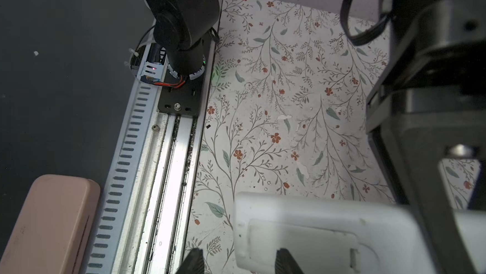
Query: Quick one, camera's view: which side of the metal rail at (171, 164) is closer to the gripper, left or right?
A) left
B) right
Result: B)
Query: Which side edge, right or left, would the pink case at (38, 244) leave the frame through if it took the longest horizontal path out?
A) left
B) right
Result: B)
